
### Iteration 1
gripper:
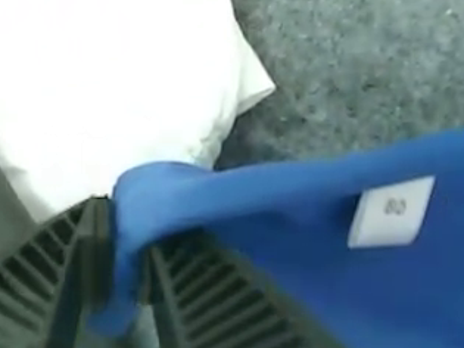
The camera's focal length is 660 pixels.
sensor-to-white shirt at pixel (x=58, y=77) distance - 14 cm
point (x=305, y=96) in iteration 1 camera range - 16 cm

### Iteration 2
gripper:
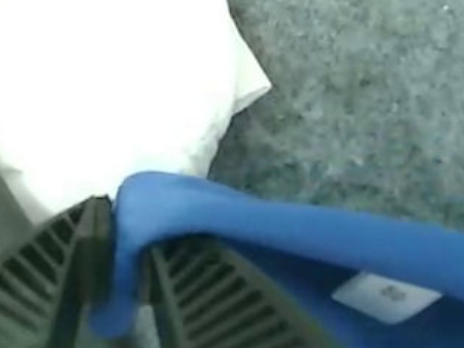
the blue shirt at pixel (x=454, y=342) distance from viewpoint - 14 cm

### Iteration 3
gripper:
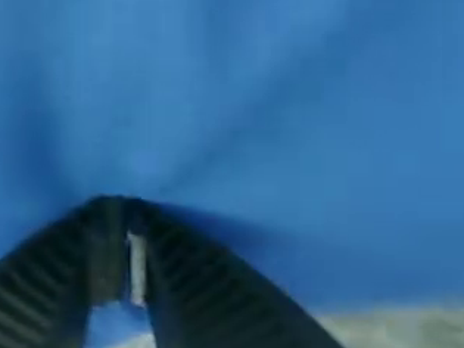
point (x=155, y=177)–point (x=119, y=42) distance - 3 cm
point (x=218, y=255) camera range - 11 cm

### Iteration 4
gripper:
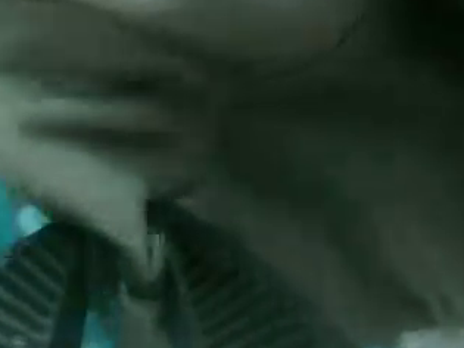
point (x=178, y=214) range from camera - 12 cm

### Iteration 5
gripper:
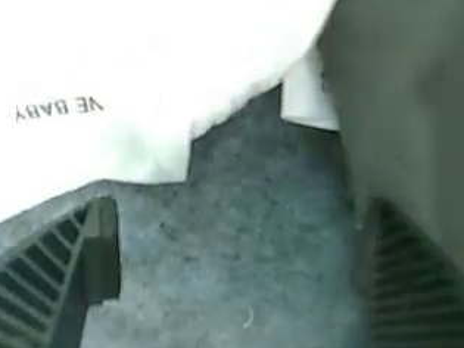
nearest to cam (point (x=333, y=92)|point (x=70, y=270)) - point (x=70, y=270)

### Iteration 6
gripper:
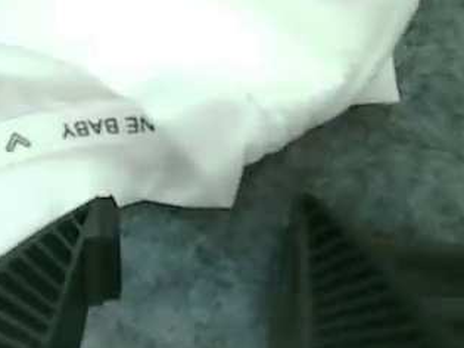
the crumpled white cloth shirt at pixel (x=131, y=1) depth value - 12 cm
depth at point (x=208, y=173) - 13 cm
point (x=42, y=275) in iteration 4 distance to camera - 10 cm
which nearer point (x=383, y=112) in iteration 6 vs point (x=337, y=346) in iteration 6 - point (x=337, y=346) in iteration 6
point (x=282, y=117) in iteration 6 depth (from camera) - 12 cm
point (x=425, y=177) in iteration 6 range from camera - 16 cm
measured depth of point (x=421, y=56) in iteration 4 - 16 cm
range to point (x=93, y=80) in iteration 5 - 12 cm
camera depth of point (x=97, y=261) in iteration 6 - 11 cm
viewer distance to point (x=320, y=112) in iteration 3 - 12 cm
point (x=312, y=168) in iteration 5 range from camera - 15 cm
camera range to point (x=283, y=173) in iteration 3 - 12 cm
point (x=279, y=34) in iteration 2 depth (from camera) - 16 cm
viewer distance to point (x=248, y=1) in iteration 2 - 16 cm
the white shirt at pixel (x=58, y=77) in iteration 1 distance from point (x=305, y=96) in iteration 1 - 6 cm
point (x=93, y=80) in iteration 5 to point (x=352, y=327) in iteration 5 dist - 9 cm
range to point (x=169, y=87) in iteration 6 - 12 cm
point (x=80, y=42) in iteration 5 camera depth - 12 cm
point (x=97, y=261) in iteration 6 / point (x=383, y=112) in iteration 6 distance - 7 cm
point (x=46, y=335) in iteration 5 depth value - 9 cm
